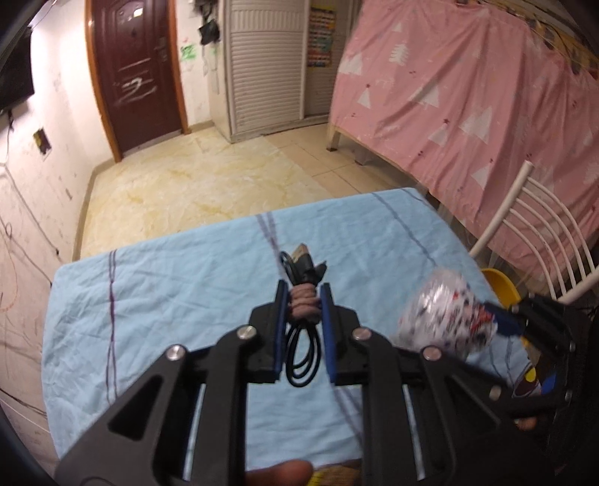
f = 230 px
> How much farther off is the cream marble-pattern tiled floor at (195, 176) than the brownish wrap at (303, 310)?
1.47 metres
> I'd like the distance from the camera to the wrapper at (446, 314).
0.09 metres
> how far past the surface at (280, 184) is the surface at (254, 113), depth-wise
0.29 metres
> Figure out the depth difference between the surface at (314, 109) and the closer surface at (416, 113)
1.06 metres
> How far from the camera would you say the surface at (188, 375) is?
0.06 metres
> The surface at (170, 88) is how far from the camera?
1.65 metres
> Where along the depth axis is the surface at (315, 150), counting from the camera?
1.88 metres
